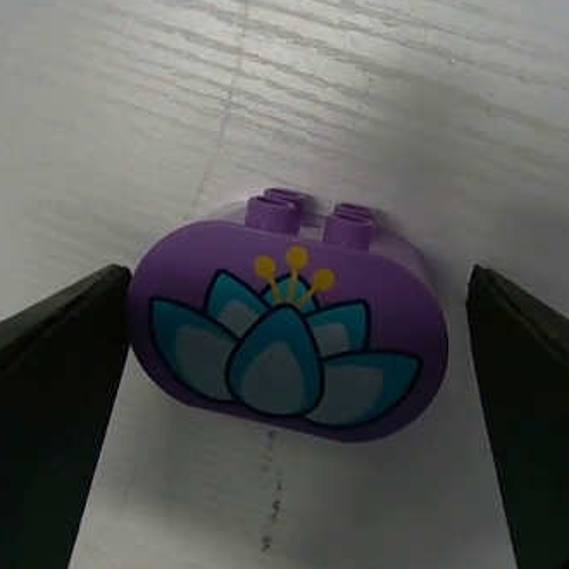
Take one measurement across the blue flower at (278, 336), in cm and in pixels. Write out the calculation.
Physical span: about 5.3 cm
Endpoints: (150, 301), (416, 375)
Apparent span = sqrt((416 - 150)^2 + (375 - 301)^2) = 276 px
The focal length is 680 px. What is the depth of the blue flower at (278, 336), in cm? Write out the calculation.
Depth = focal length * physical span / apparent span = 680 * 5.3 / 276 = 13.1 cm
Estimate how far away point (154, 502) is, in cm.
17.2
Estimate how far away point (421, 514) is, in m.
0.165
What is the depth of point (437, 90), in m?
0.152
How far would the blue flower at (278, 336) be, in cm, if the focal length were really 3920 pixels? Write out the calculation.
Depth = focal length * physical span / apparent span = 3920 * 5.3 / 276 = 75.3 cm
